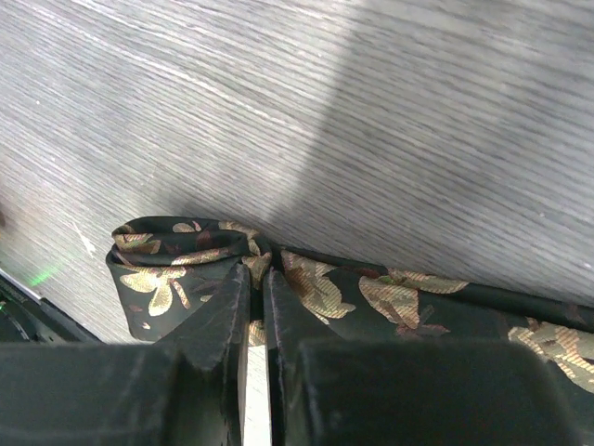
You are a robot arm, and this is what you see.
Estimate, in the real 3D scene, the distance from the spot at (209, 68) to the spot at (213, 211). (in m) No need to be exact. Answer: 0.06 m
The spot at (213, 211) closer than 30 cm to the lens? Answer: Yes
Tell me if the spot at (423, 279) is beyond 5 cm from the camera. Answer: Yes
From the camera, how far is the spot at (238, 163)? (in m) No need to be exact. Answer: 0.15 m
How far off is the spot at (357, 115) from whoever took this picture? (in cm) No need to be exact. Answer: 12 cm
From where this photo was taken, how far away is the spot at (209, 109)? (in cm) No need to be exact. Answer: 14 cm
